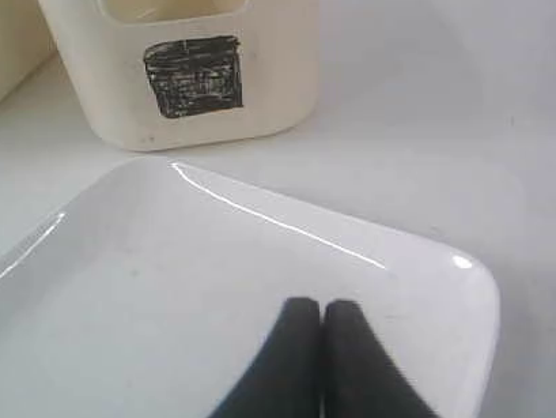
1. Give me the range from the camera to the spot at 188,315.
344 millimeters from the camera.
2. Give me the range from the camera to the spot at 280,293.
347 millimeters from the camera.
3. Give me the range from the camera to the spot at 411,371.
303 millimeters from the camera.
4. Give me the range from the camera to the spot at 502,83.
477 millimeters from the camera.
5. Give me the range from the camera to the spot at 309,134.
455 millimeters from the camera.
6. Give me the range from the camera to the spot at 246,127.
444 millimeters from the camera.
